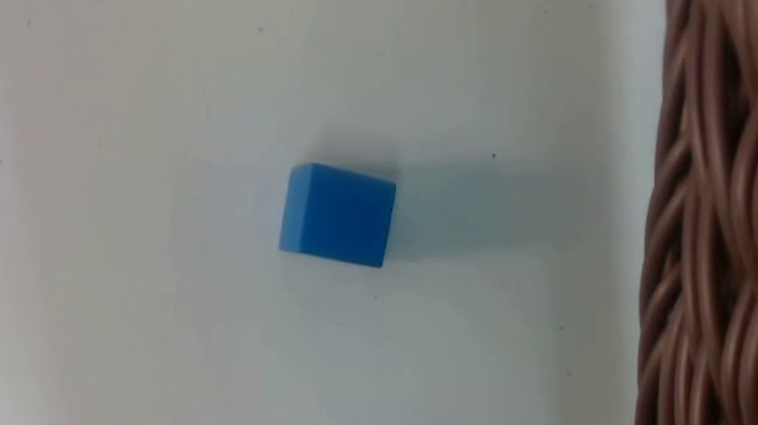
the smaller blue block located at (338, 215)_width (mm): 37
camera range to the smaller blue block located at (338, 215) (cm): 26.2
